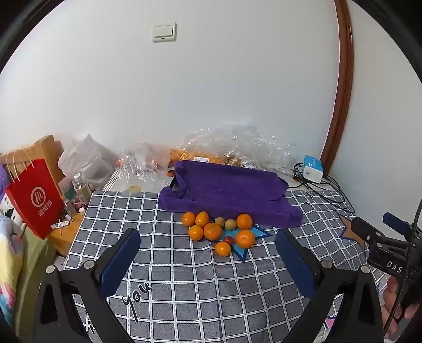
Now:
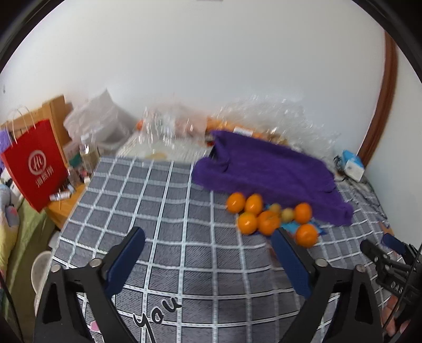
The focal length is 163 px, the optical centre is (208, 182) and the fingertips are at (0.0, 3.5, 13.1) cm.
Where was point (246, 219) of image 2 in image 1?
[194, 230]
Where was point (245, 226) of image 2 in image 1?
[193, 235]
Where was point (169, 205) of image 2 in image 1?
[143, 224]
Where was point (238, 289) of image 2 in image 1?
[188, 277]
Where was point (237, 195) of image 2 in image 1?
[188, 213]
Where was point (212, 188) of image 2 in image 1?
[173, 210]
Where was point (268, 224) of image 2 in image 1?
[210, 232]
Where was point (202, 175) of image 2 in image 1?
[165, 201]
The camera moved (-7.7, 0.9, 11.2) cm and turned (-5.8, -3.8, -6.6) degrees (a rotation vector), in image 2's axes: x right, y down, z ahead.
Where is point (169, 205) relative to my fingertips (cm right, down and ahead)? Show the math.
Match in image 1: (143, 224)
Lens distortion: too large to triangulate
Estimated depth ≈ 27.1 cm
Right of the camera = (x - centre x) · depth / focal length = (169 - 208) · 27.1 / 163 = -6.5 cm
Down from the camera = (y - centre y) · depth / focal length = (205 - 182) · 27.1 / 163 = 3.8 cm
From the fingertips = (right, down, depth) - fingertips = (-6.5, 3.8, 27.1) - (0.0, 3.5, 13.1) = (-6.5, 0.3, 14.0) cm
Between the fingers? no
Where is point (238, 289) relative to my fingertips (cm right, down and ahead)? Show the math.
Match in image 1: (188, 277)
Lens distortion: too large to triangulate
Estimated depth ≈ 17.6 cm
Right of the camera ≈ 4.0 cm
Down from the camera ≈ 14.0 cm
From the fingertips = (right, down, depth) - fingertips = (4.0, 14.0, 17.6) - (0.0, 3.5, 13.1) = (4.0, 10.5, 4.5) cm
Between the fingers? no
